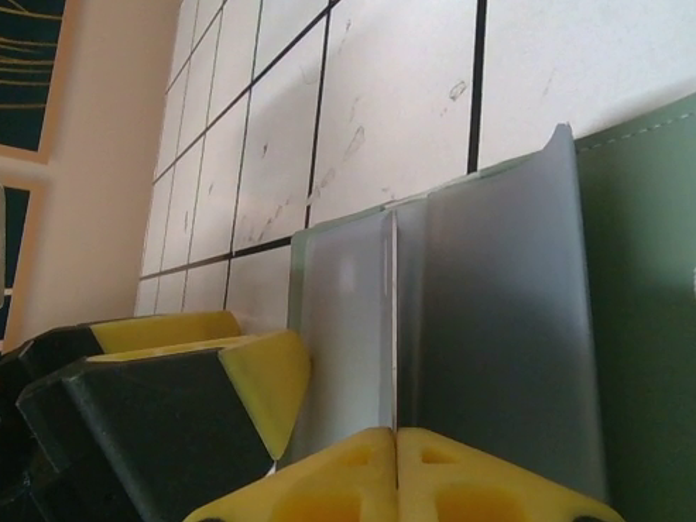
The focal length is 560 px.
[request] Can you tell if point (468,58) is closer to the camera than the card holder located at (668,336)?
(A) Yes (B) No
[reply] (B)
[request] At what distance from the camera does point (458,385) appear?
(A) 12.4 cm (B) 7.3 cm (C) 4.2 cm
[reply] (A)
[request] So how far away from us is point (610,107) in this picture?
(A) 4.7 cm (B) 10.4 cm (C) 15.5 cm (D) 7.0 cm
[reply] (B)
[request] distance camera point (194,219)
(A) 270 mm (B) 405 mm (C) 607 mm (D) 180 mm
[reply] (B)
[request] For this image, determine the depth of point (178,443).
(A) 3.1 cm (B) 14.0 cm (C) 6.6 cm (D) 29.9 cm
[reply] (B)
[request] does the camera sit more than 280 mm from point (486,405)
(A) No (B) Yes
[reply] (A)
